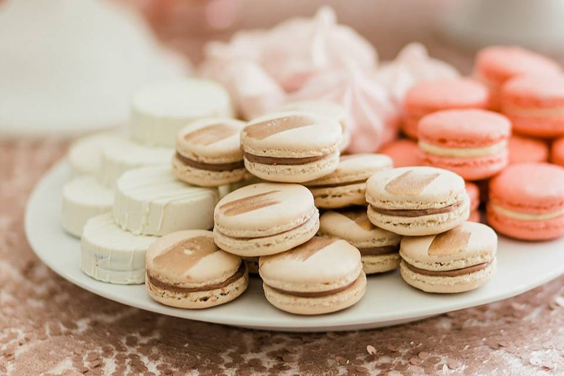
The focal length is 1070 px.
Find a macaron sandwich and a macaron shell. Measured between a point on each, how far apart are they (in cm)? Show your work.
Macaron sandwich: at (416, 200), depth: about 47.1 cm
Macaron shell: at (318, 302), depth: about 45.8 cm
Offset across the image: about 6.2 cm
Depth offset = 47.1 - 45.8 = 1.3 cm
Distance = sqrt(offset across the image^2 + depth offset^2) = sqrt(6.2^2 + 1.3^2) = 6.3 cm
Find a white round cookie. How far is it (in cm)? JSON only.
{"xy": [161, 202], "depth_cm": 50.2}
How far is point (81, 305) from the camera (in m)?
0.524
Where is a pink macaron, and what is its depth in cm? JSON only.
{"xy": [465, 141], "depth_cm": 52.6}
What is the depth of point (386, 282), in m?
0.490
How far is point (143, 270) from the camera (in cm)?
49.1
